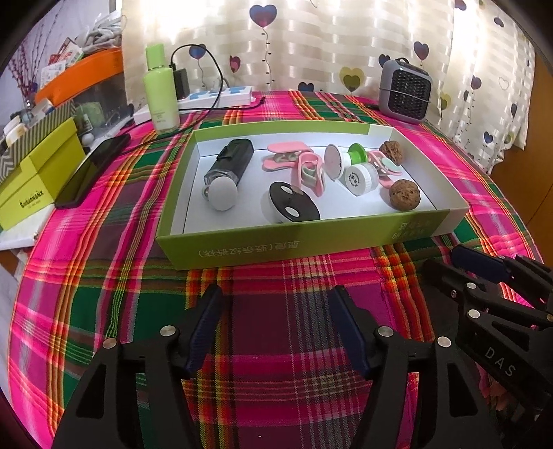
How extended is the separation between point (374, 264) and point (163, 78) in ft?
1.150

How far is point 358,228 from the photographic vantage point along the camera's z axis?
0.402 feet

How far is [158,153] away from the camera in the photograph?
238 millimetres

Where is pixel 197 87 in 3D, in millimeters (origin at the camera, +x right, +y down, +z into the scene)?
(-210, -392, 441)

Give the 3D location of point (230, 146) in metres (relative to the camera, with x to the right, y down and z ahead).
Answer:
(-0.045, -0.087, 0.193)

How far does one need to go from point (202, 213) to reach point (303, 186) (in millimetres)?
90

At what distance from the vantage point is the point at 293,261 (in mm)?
138

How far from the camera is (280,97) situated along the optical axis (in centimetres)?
38.9

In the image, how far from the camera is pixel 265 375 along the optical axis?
9.5 centimetres

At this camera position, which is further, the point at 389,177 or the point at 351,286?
the point at 389,177

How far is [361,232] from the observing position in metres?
0.126

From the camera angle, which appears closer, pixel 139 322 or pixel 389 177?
pixel 139 322

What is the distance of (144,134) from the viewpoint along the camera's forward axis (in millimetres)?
291

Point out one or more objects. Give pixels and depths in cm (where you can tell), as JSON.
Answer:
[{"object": "black phone", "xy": [92, 169]}, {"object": "grey heater", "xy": [404, 92], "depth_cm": 29.5}, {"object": "black disc", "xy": [292, 206], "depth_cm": 14.2}, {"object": "green bottle", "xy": [160, 90], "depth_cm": 22.6}, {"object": "lime box", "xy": [35, 180]}]

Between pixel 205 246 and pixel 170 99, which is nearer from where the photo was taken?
pixel 205 246

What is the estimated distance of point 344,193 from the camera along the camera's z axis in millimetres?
182

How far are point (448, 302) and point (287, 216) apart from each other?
0.138 meters

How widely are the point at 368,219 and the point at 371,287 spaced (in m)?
0.045
